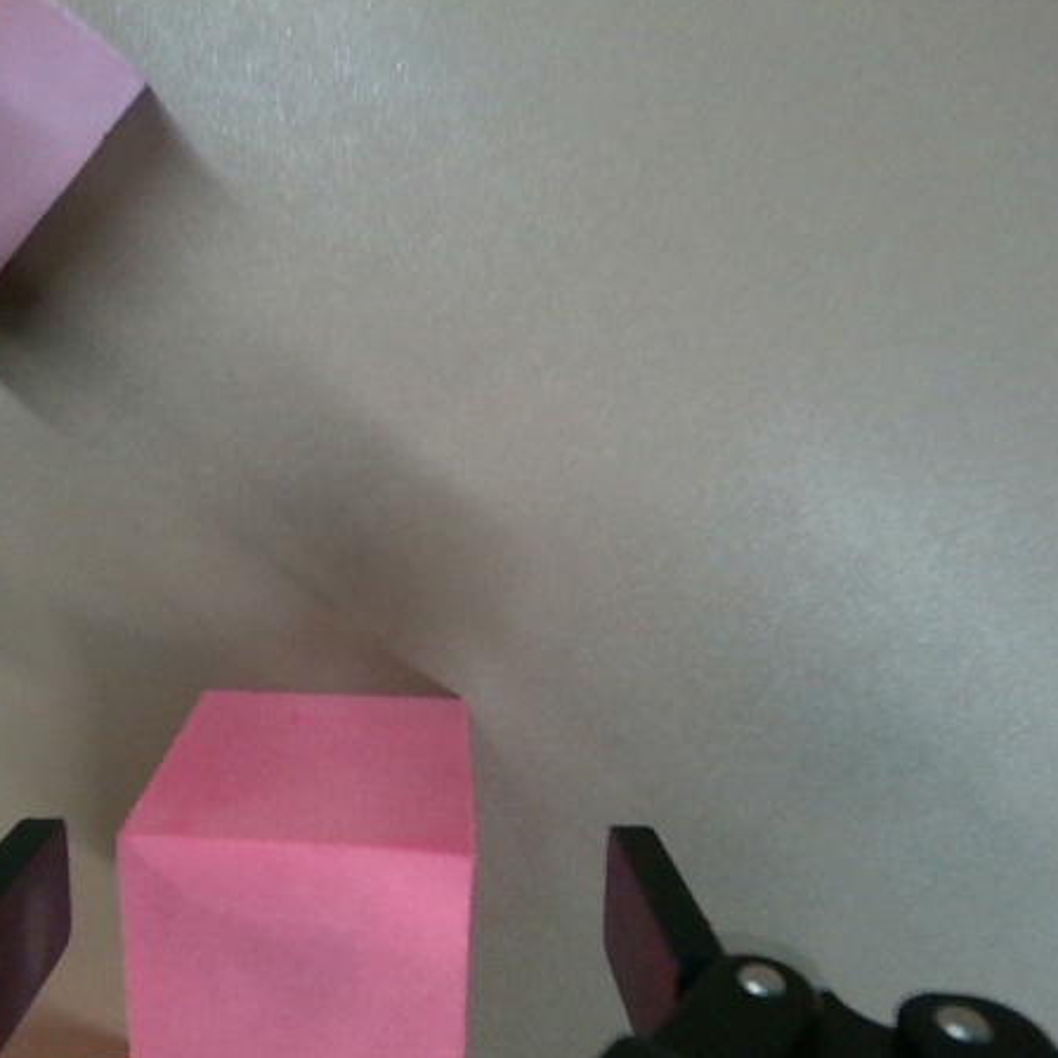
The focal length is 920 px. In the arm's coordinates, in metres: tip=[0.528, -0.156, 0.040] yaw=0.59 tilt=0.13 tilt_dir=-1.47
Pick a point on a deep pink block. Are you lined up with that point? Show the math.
Deep pink block: pixel (308, 872)
Going straight down, the gripper lands at: (339, 873)
Offset right in the picture ~ -0.002 m
Offset up in the picture ~ 0.009 m
Picture right, in the arm's axes = (cos(yaw), sin(yaw)) = (cos(0.59), sin(0.59)) = (0.831, 0.556)
Picture up, in the arm's axes = (-sin(yaw), cos(yaw)) = (-0.556, 0.831)
Move = offset right * picture right + offset up * picture up = -0.002 * (0.831, 0.556) + 0.009 * (-0.556, 0.831) = (-0.007, 0.006) m
New position = tip + move = (0.528, -0.156) + (-0.007, 0.006) = (0.521, -0.150) m
Distance to move = sqrt((-0.007)**2 + 0.006**2) = 0.009 m
Lined up (within 0.02 m)? 0.009 < 0.02, so yes
